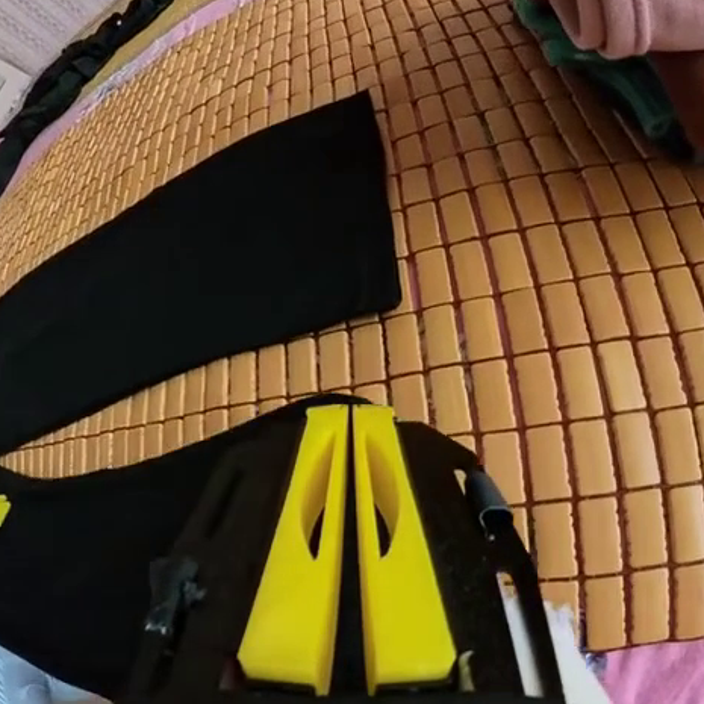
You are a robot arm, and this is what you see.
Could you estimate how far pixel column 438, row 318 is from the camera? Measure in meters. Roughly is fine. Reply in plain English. The distance between the camera and pixel column 438, row 318 comes out to 0.24 metres.
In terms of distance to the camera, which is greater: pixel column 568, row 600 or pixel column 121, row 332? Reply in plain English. Out of pixel column 568, row 600 and pixel column 121, row 332, the one further from the camera is pixel column 121, row 332.
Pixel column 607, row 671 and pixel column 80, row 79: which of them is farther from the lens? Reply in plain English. For pixel column 607, row 671 versus pixel column 80, row 79, the deeper object is pixel column 80, row 79.
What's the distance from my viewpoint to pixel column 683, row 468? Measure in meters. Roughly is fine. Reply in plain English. By my estimate, pixel column 683, row 468 is 0.16 metres from the camera.
